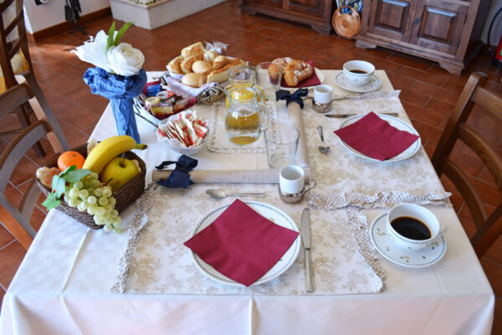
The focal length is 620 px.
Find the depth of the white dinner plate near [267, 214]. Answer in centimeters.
Approximately 135.1 cm.

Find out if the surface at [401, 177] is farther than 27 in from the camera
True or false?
True.

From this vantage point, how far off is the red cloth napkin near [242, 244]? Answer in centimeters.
Approximately 128.9 cm.

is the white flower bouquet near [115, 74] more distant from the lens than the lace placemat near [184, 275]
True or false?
True.

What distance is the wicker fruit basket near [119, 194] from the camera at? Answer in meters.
Approximately 1.329 m.

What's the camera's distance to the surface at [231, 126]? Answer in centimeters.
Approximately 160.3 cm.

